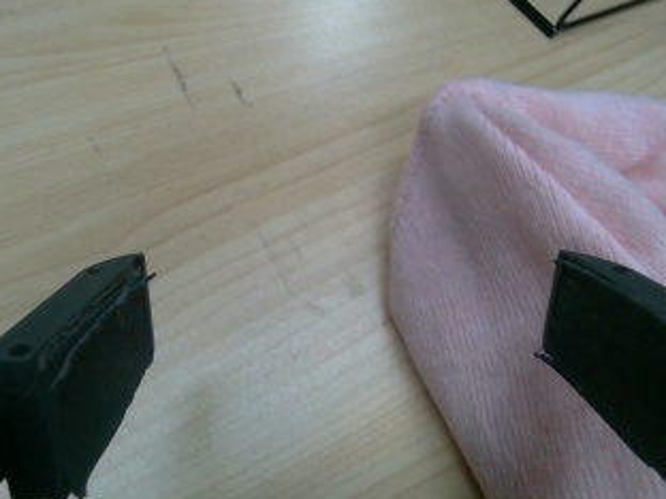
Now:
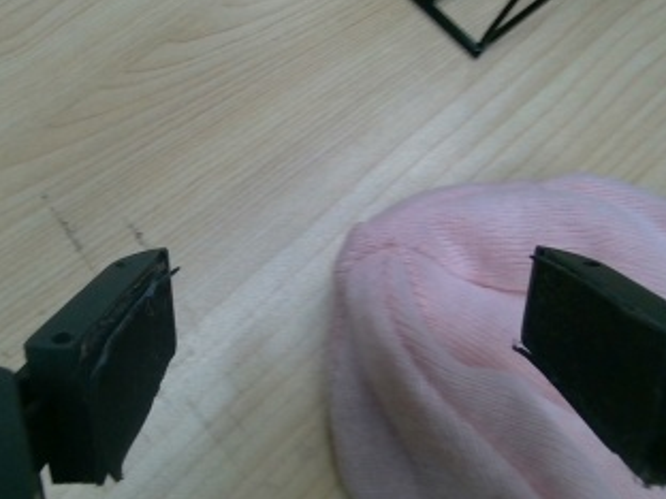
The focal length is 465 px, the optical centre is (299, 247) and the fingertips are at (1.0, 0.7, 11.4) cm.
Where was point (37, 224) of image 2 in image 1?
[153, 66]
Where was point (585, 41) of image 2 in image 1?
[648, 46]
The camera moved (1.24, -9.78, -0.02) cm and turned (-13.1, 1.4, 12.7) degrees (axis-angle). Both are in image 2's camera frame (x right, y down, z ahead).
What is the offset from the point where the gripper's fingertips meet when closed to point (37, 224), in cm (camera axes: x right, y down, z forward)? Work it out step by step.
Match in image 1: (153, 66)
Lens distortion: small
Without the rotation = (153, 66) rotated by (13.1, -1.4, -12.7) degrees = (68, -27)
Disparity in y = -27 - 224 = -251 px
Pixels from centre = -27 - 247 = -274 px
Depth = (focal length * move down - pixels from centre * move ahead) / disparity = (465 * (-9.78) - (-274) * (-0.02)) / (-251) = (-4547.7 - 5.48) / (-251) = -4553.18 / (-251) = 18.1 cm
Right of the camera = (x - centre x) * depth / focal length = (37 - 299) * 18.1 / 465 = -10.2 cm
Down from the camera = (y - centre y) * depth / focal length = (224 - 247) * 18.1 / 465 = -0.9 cm
Offset = (right, down, depth) - fingertips = (-10.2, -0.9, 18.1) - (1.0, 0.7, 11.4) = (-11.2, -1.6, 6.7) cm
Between the fingers? no
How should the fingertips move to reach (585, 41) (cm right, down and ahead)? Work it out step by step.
Match in image 1: (648, 46)
Lens distortion: small
Without the rotation = (648, 46) rotated by (13.1, -1.4, -12.7) degrees = (613, -177)
Disparity in y = -177 - 41 = -218 px
Pixels from centre = -177 - 247 = -424 px
Depth = (focal length * move down - pixels from centre * move ahead) / disparity = (465 * (-9.78) - (-424) * (-0.02)) / (-218) = (-4547.7 - 8.48) / (-218) = -4556.18 / (-218) = 20.9 cm
Right of the camera ≈ 13.0 cm
Down from the camera ≈ -9.4 cm
Offset = (right, down, depth) - fingertips = (13.0, -9.4, 20.9) - (1.0, 0.7, 11.4) = (12.0, -10.1, 9.5) cm
Between the fingers? no
